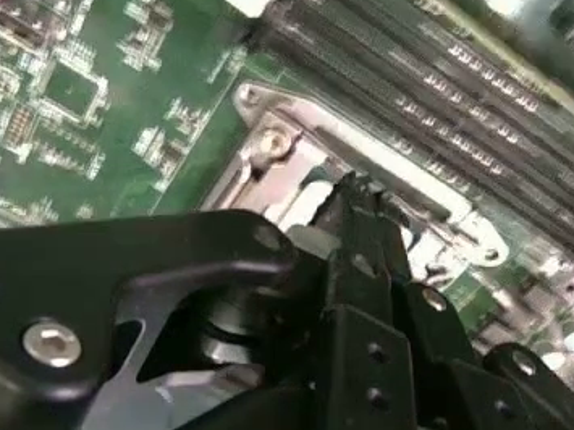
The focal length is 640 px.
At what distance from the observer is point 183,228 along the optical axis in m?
0.102

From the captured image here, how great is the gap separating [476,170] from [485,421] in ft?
0.395

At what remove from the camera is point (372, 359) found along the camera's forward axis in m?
0.088

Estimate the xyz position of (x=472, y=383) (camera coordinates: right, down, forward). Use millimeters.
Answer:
(28, 25, 93)

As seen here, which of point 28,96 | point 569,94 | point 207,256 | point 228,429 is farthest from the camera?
point 28,96

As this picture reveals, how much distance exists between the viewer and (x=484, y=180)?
0.640 ft

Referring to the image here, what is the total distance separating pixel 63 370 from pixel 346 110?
0.136 meters

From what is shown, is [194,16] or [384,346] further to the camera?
[194,16]

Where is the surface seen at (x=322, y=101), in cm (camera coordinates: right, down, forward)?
(1.1, -3.3, 19.0)

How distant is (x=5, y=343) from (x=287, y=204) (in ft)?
0.449

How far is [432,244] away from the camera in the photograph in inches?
8.06

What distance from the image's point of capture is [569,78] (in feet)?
0.584

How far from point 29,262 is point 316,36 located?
0.388 feet

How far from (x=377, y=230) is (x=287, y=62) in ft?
0.218

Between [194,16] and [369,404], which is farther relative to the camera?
[194,16]

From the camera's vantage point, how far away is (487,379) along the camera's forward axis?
0.317 ft

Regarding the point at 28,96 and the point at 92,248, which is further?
the point at 28,96

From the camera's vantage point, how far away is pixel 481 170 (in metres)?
0.194

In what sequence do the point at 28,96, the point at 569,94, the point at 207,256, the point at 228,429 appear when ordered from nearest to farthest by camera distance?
the point at 228,429 < the point at 207,256 < the point at 569,94 < the point at 28,96

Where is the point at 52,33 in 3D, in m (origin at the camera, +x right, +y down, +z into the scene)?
(-0.066, -0.051, 0.188)

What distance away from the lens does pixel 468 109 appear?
184 mm

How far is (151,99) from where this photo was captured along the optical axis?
195 millimetres
